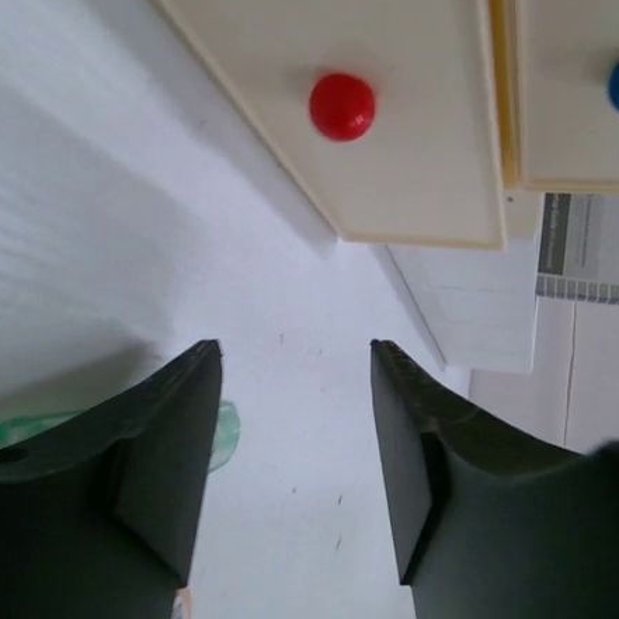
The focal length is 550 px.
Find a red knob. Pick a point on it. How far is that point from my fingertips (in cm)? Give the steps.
Where the fingertips would meet: at (291, 350), depth ~ 14.9 cm
Red knob: at (341, 100), depth ~ 15.1 cm
Ahead = object depth - fingertip depth = 15.1 - 14.9 = 0.2 cm
Right of the fingertips ~ 1.4 cm
Down from the fingertips ~ -6.9 cm
Distance = sqrt(ahead**2 + right**2 + down**2) = sqrt(0.2**2 + 1.4**2 + (-6.9)**2) = 7.0 cm
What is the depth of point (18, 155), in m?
0.105
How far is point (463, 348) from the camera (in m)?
0.545
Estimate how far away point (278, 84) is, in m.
0.161
